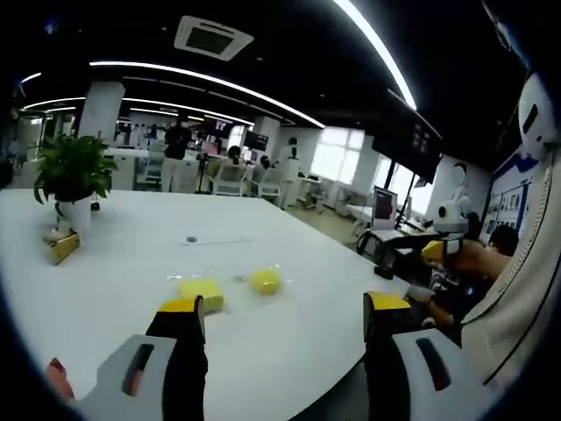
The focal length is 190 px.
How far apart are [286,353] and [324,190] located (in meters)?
5.062

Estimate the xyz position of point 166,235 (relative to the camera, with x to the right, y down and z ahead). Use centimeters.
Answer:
(-42.0, 8.9, 56.7)

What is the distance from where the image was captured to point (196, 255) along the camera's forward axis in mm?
522

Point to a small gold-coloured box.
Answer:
[63,246]

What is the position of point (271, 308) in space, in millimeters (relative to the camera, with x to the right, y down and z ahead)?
(-32, 238, 409)

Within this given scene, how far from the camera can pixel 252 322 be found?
1.150 ft

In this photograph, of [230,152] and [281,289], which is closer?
[281,289]

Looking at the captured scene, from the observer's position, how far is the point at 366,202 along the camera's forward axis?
4582 mm

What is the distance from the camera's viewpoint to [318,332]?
0.358 metres

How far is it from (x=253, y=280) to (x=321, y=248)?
44.6 centimetres

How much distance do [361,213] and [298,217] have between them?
197.4 centimetres

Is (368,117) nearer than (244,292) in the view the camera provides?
No

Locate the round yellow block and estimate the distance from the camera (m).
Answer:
(265,280), 0.457 m

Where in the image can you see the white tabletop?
(105, 263)

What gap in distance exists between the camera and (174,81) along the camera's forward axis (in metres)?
3.566

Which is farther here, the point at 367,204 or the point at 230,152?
the point at 367,204

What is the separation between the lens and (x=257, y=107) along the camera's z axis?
549.5cm

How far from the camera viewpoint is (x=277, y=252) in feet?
2.289

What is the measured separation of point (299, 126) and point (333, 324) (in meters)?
7.132

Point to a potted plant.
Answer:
(72, 175)

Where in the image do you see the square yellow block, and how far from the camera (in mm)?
(203,290), 348 mm

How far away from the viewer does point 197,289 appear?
0.343m
